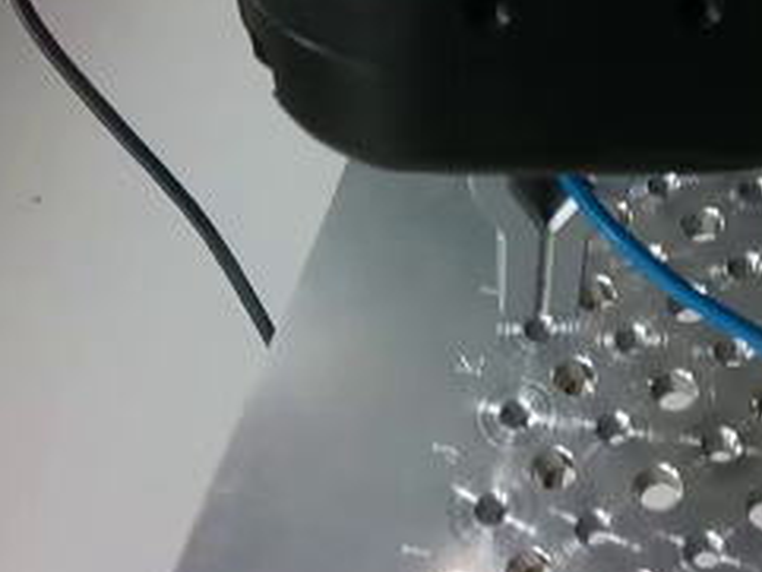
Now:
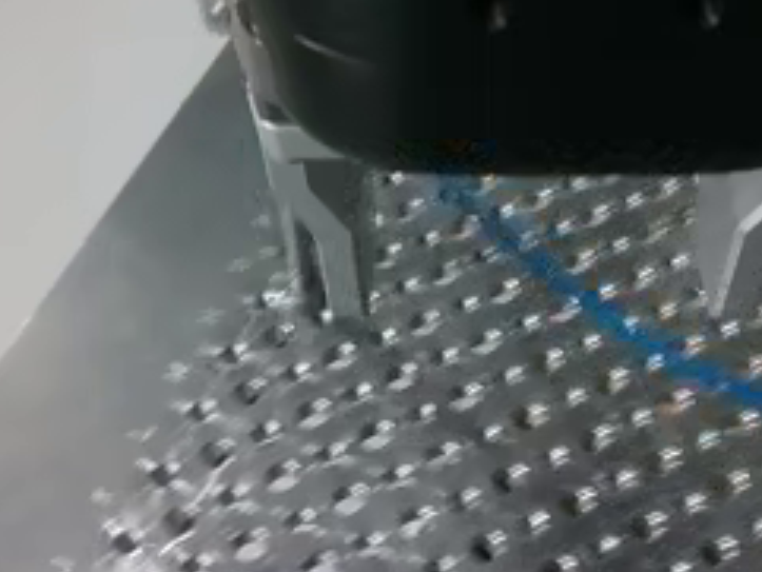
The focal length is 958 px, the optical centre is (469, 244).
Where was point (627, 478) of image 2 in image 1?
out of view
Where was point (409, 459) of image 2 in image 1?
out of view
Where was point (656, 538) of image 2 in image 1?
out of view
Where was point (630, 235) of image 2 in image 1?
out of view
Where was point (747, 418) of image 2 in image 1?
out of view
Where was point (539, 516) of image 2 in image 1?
out of view
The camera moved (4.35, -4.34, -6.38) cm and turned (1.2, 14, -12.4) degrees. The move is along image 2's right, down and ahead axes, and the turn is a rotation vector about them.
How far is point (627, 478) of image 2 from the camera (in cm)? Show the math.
In image 1: out of view, so can't triangulate
Depth by eye ~ 27.5 cm
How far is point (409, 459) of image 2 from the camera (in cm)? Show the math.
In image 1: out of view, so can't triangulate
Depth by eye ~ 27.5 cm
